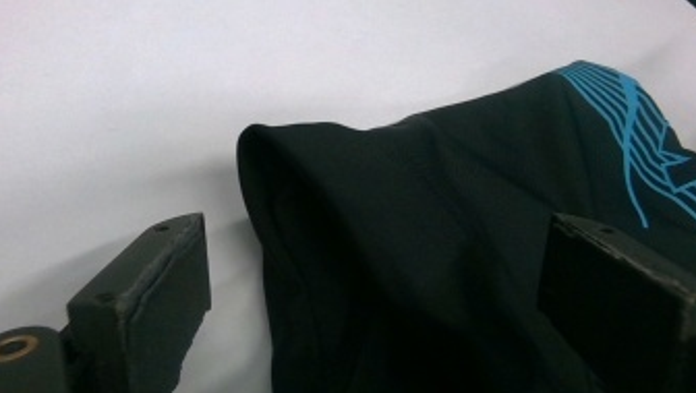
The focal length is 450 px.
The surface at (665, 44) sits 0.338 metres from the camera.
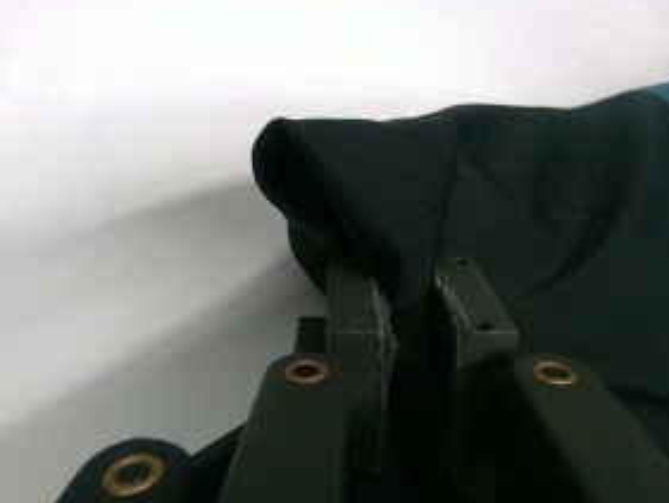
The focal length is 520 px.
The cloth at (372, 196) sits 0.098 metres from the camera.
